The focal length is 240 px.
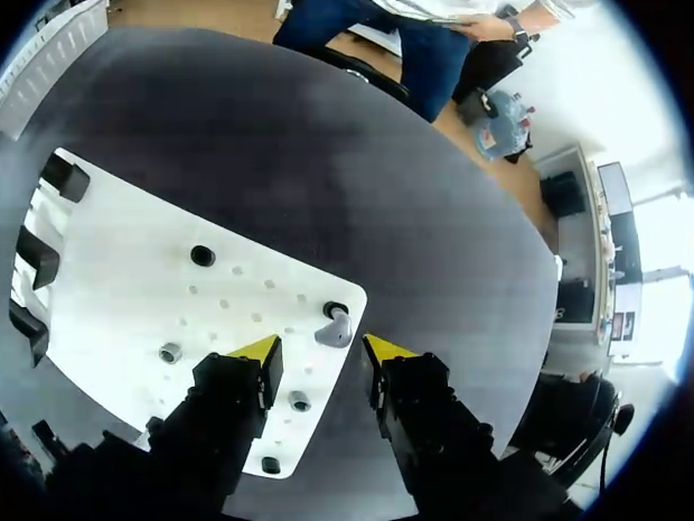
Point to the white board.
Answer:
(120,296)

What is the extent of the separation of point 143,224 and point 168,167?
0.04 metres

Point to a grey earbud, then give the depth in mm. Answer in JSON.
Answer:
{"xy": [337, 326], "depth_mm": 111}

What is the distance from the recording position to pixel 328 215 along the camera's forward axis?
0.496 feet

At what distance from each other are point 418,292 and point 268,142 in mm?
152

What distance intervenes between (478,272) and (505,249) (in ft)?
0.21

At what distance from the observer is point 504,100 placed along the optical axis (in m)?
1.16

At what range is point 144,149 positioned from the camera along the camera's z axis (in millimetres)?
107

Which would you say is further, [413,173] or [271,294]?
[413,173]

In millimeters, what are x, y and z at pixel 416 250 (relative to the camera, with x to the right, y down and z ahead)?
(53, -7, 175)

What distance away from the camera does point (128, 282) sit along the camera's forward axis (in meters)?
0.10

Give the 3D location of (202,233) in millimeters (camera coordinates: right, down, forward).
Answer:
(-82, -15, 116)

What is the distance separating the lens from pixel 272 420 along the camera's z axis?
119mm

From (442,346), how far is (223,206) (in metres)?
0.19

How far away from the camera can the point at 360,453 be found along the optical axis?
0.14 meters

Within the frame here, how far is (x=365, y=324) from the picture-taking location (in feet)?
0.50

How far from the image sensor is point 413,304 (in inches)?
6.66

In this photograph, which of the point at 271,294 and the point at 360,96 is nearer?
the point at 271,294

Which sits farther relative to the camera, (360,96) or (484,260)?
(484,260)
